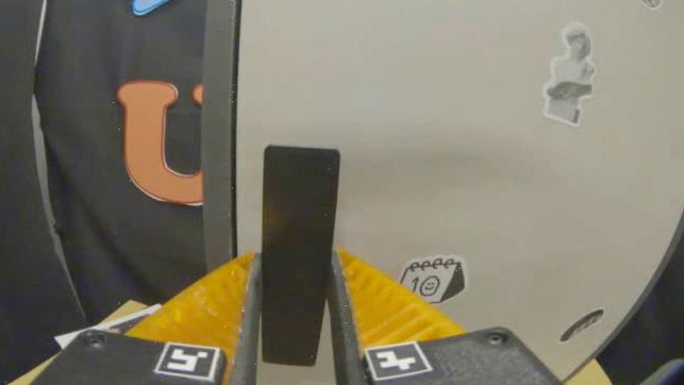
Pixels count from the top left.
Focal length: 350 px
Which one is more distant from the lens: point (436, 23) or point (195, 306)? Point (436, 23)
Work out how far point (56, 128) is from the camera's viewpoint. Give it in cm. 77.8 cm
Need to know the nearer one: point (160, 344) or point (483, 317). Point (160, 344)
I'd like the distance from the camera to point (482, 271). Give it in cm. 21.1 cm
is the camera less than 41 cm away from point (339, 32)
True or false? True
Kindly provide the distance between point (483, 317) and point (482, 271). Give it in cm. 4.7 cm
